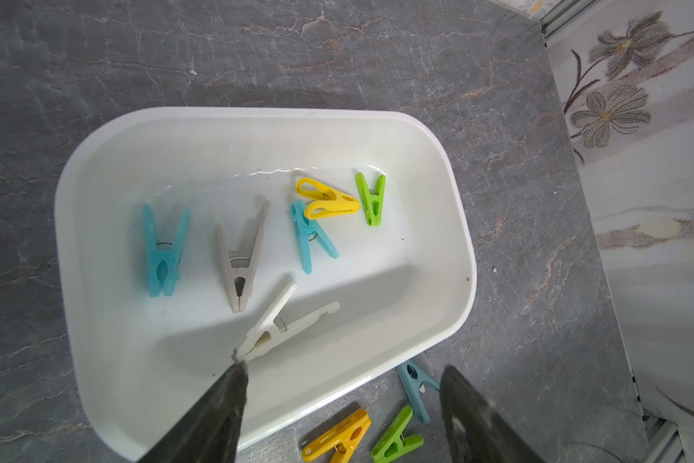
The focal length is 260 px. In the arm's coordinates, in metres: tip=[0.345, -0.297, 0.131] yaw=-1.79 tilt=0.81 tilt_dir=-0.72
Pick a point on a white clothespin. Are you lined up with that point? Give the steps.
White clothespin: at (266, 336)
Where the gripper would land, going straight down: (275, 334)
Offset right in the picture ≈ -0.005 m
Offset up in the picture ≈ -0.002 m
Picture right, in the arm's axes = (cos(yaw), sin(yaw)) = (cos(-1.79), sin(-1.79)) = (-0.217, -0.976)
Picture up, in the arm's axes = (-sin(yaw), cos(yaw)) = (0.976, -0.217)
Move = offset right × picture right + offset up × picture up = -0.005 × (-0.217, -0.976) + (-0.002) × (0.976, -0.217) = (-0.001, 0.005) m
New position = tip + move = (0.345, -0.297) + (-0.001, 0.005) = (0.344, -0.292) m
Length of the move = √((-0.001)² + 0.005²) = 0.005 m
Lined up (within 0.02 m)? 0.005 < 0.02, so yes
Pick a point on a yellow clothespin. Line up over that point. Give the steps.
Yellow clothespin: at (336, 203)
Where the gripper would land, going straight down: (275, 334)
Offset right in the picture ≈ 0.041 m
Offset up in the picture ≈ 0.094 m
Picture right, in the arm's axes = (cos(yaw), sin(yaw)) = (cos(-1.79), sin(-1.79)) = (-0.217, -0.976)
Picture up, in the arm's axes = (-sin(yaw), cos(yaw)) = (0.976, -0.217)
Move = offset right × picture right + offset up × picture up = 0.041 × (-0.217, -0.976) + 0.094 × (0.976, -0.217) = (0.083, -0.060) m
New position = tip + move = (0.345, -0.297) + (0.083, -0.060) = (0.428, -0.357) m
Length of the move = √(0.083² + (-0.060)²) = 0.102 m
Lined up before moving (within 0.02 m)? 0.102 ≥ 0.02, so no
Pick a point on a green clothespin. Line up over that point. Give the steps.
Green clothespin: at (392, 447)
Where the gripper would land, going straight down: (275, 334)
Offset right in the picture ≈ 0.105 m
Offset up in the picture ≈ -0.093 m
Picture right, in the arm's axes = (cos(yaw), sin(yaw)) = (cos(-1.79), sin(-1.79)) = (-0.217, -0.976)
Picture up, in the arm's axes = (-sin(yaw), cos(yaw)) = (0.976, -0.217)
Move = offset right × picture right + offset up × picture up = 0.105 × (-0.217, -0.976) + (-0.093) × (0.976, -0.217) = (-0.114, -0.082) m
New position = tip + move = (0.345, -0.297) + (-0.114, -0.082) = (0.231, -0.379) m
Length of the move = √((-0.114)² + (-0.082)²) = 0.140 m
Lined up before moving (within 0.02 m)? 0.140 ≥ 0.02, so no
